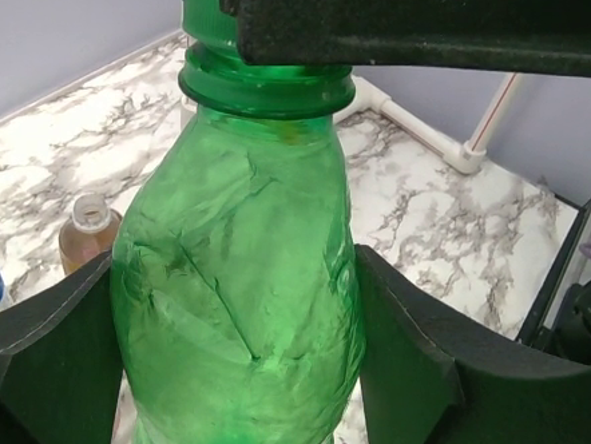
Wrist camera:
- Check the photo: how much farther is the spot at pixel (121, 179) than the spot at pixel (483, 340)? Use a full sentence.
- Subtracting the depth of the spot at pixel (483, 340) from that of the spot at pixel (121, 179) gives 603 mm.
- Distance from the spot at pixel (355, 226) to the spot at pixel (519, 122)? Use a full sentence.
- The distance separating the spot at pixel (519, 122) and the spot at pixel (355, 226) is roughly 346 mm.
- Give the depth of the spot at pixel (519, 122) relative to the camera. Use a full sentence.
- The z-distance from the camera to the spot at pixel (519, 122) is 839 mm.
- Ranking the spot at pixel (355, 226) and the spot at pixel (269, 369) by distance from the camera, which comes out farther? Use a full sentence.
- When the spot at pixel (355, 226) and the spot at pixel (269, 369) are compared by camera distance, the farther is the spot at pixel (355, 226).
